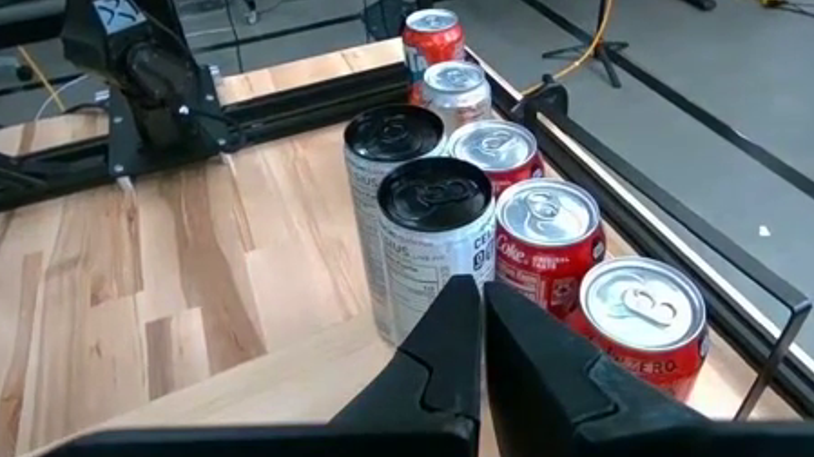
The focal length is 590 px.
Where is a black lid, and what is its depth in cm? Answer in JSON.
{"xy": [436, 196], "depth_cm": 27.6}
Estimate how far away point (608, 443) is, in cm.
5.2
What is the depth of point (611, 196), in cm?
55.2
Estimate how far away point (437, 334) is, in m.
0.08
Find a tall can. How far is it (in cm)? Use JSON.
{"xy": [396, 135], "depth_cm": 32.0}
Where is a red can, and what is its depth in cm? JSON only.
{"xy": [640, 318], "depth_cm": 25.7}
